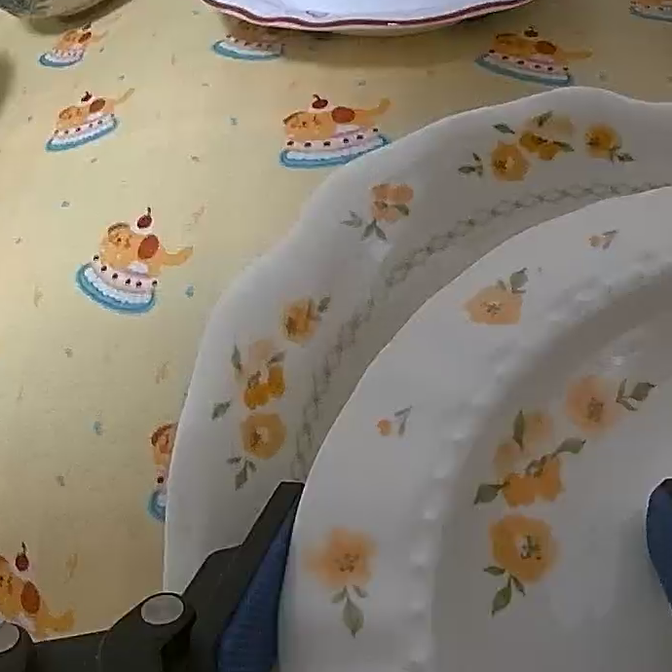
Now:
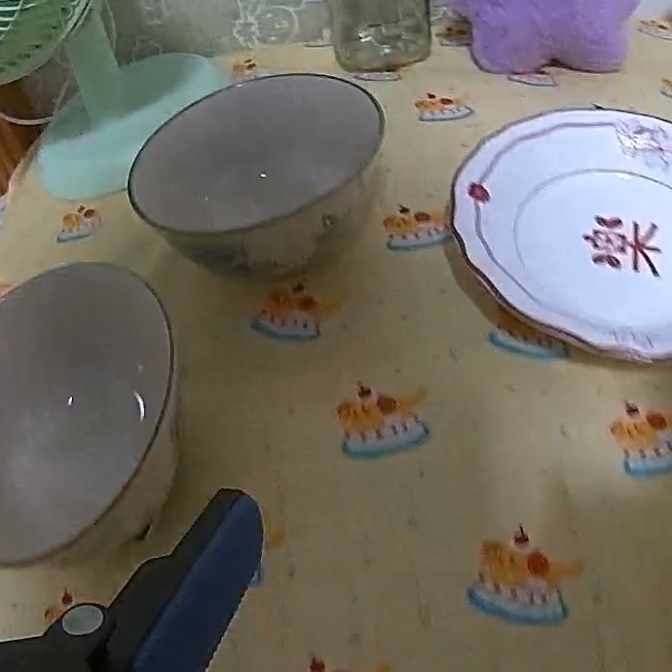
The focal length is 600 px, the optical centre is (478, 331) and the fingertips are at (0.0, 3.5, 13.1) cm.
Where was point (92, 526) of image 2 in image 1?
out of view
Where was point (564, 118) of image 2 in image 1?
out of view
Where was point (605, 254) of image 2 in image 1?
out of view
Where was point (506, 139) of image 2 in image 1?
out of view
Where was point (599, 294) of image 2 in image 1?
[337, 0]
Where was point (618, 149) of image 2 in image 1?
out of view
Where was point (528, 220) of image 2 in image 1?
out of view
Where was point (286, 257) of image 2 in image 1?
out of view
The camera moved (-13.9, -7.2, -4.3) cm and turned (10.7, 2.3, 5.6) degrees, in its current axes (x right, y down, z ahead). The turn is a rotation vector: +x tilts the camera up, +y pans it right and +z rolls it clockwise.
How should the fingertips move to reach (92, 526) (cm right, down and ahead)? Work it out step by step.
Match in image 1: out of view, so can't triangulate
Estimated depth ≈ 14.5 cm
Right of the camera ≈ -11.5 cm
Down from the camera ≈ 5.8 cm
From the fingertips = (right, down, depth) − fingertips = (-11.5, 5.8, 14.5) − (0.0, 3.5, 13.1) = (-11.5, 2.3, 1.4) cm
Between the fingers? no
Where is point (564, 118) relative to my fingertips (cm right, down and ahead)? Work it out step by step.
Match in image 1: out of view, so can't triangulate
Estimated depth ≈ 33.2 cm
Right of the camera ≈ 5.0 cm
Down from the camera ≈ -12.5 cm
From the fingertips = (right, down, depth) − fingertips = (5.0, -12.5, 33.2) − (0.0, 3.5, 13.1) = (5.0, -16.0, 20.1) cm
Between the fingers? no
